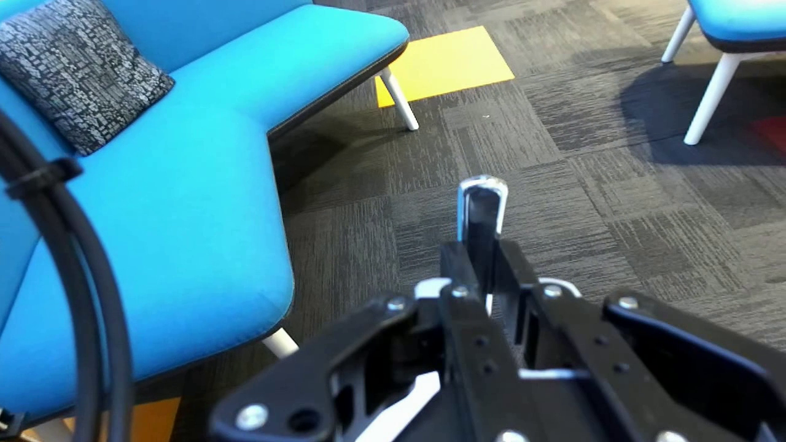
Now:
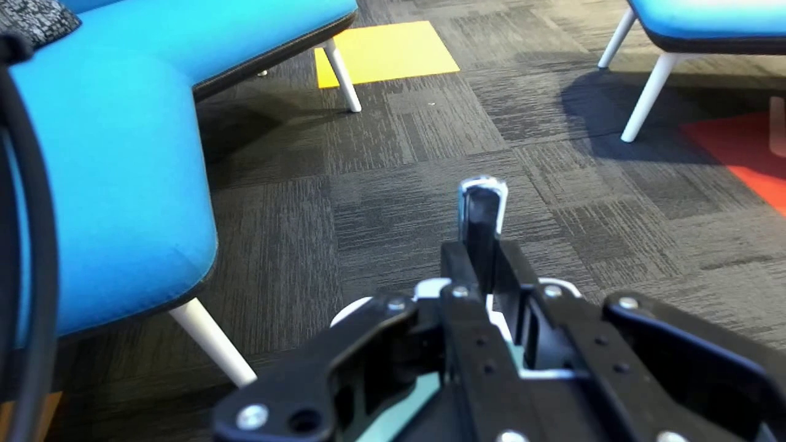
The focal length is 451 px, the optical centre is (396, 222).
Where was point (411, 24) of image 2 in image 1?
[465, 31]
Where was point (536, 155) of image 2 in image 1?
[592, 164]
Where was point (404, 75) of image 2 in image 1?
[459, 88]
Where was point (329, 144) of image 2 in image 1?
[389, 164]
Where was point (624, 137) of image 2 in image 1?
[687, 140]
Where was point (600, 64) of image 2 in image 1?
[664, 58]
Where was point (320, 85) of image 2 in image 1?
[380, 104]
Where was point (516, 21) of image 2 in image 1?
[574, 17]
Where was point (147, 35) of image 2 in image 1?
[227, 91]
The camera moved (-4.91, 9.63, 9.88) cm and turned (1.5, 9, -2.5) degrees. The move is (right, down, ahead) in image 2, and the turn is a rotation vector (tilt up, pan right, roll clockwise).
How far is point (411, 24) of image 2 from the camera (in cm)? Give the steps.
Same point in image 1: (465, 31)
Lens distortion: small
Without the rotation = (465, 31) rotated by (-1.5, -9, 2.5) degrees = (401, 49)
Parallax in y = 49 - 24 = 25 px
Pixels from centre = 49 - 222 = -173 px
Depth = (focal length × move down - pixels from centre × move ahead) / parallax = (451 × 9.63 - (-173) × 9.88) / 25 = (4343.13 - (-1709.24)) / 25 = 6052.37 / 25 = 242.1 cm
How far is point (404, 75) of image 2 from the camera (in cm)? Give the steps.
Same point in image 1: (459, 88)
Lens distortion: small
Without the rotation = (459, 88) rotated by (-1.5, -9, 2.5) degrees = (393, 103)
Parallax in y = 103 - 75 = 28 px
Pixels from centre = 103 - 222 = -119 px
Depth = (focal length × move down - pixels from centre × move ahead) / parallax = (451 × 9.63 - (-119) × 9.88) / 28 = (4343.13 - (-1175.72)) / 28 = 5518.85 / 28 = 197.1 cm
